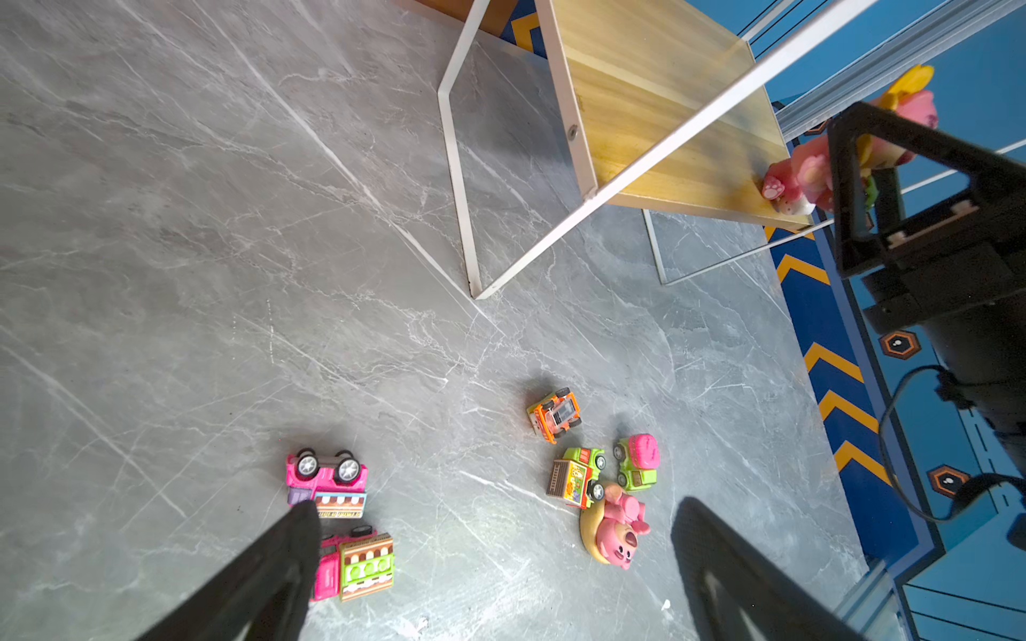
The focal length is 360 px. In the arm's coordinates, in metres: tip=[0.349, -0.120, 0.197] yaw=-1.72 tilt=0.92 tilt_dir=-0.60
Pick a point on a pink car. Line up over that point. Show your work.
Pink car: pixel (329, 479)
Going straight down, the gripper lands at: (370, 478)
Offset right in the image ≈ -0.024 m
Offset up in the image ≈ 0.000 m
Image right, in the arm's axes = (cos(yaw), sin(yaw)) = (cos(-1.72), sin(-1.72)) = (-0.149, -0.989)
Image up, in the arm's axes = (-sin(yaw), cos(yaw)) = (0.989, -0.149)
Move = offset right * image right + offset up * image up = -0.024 * (-0.149, -0.989) + 0.000 * (0.989, -0.149) = (0.004, 0.024) m
New position = tip + move = (0.349, -0.120) + (0.004, 0.024) = (0.353, -0.096) m
Distance to move = sqrt(0.004^2 + 0.024^2) = 0.024 m
Lined up before the move (within 0.02 m)? 0.024 >= 0.02, so no
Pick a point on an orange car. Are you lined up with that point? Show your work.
Orange car: pixel (553, 415)
Going straight down, the gripper lands at: (370, 478)
Offset right in the image ≈ 0.142 m
Offset up in the image ≈ 0.040 m
Image right, in the arm's axes = (cos(yaw), sin(yaw)) = (cos(-1.72), sin(-1.72)) = (-0.149, -0.989)
Image up, in the arm's axes = (-sin(yaw), cos(yaw)) = (0.989, -0.149)
Move = offset right * image right + offset up * image up = 0.142 * (-0.149, -0.989) + 0.040 * (0.989, -0.149) = (0.018, -0.146) m
New position = tip + move = (0.349, -0.120) + (0.018, -0.146) = (0.367, -0.266) m
Distance to move = sqrt(0.018^2 + (-0.146)^2) = 0.147 m
Lined up (within 0.02 m)? 0.147 >= 0.02, so no
